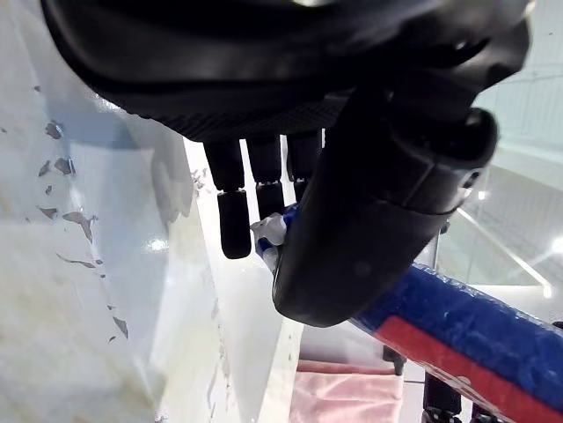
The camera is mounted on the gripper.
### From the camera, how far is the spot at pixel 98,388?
12.8 centimetres.

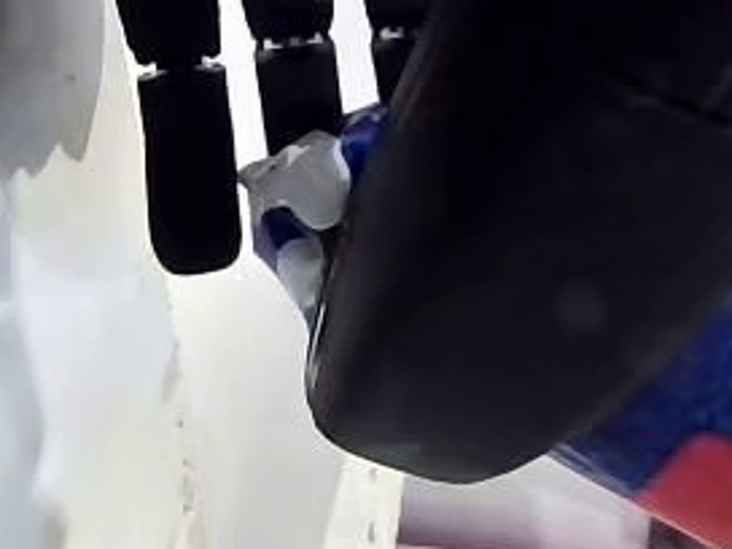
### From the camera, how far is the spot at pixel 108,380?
18.7 centimetres.

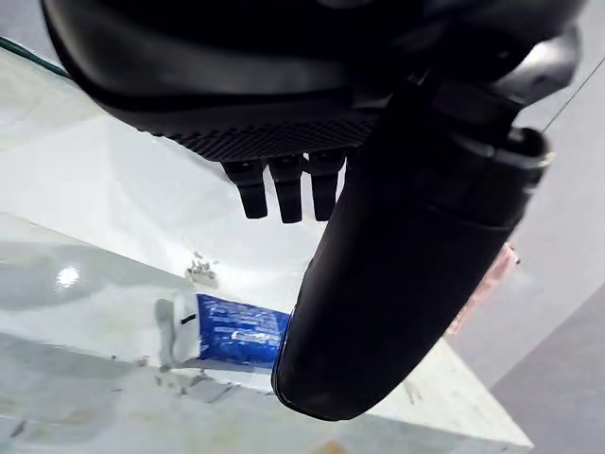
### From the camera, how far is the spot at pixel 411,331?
6.2 centimetres.

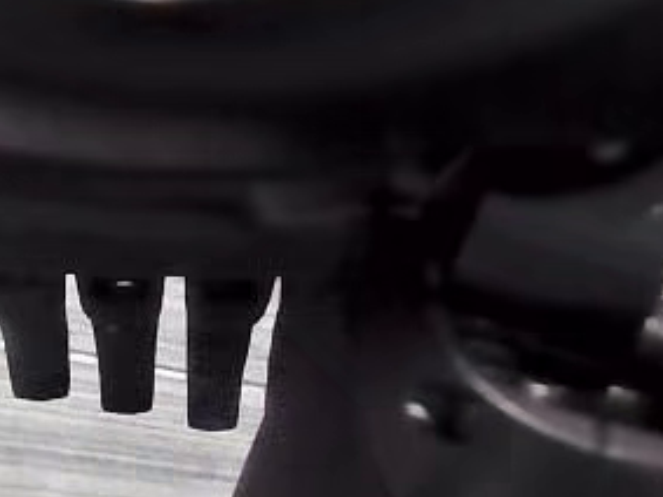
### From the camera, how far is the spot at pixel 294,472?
7.0 centimetres.

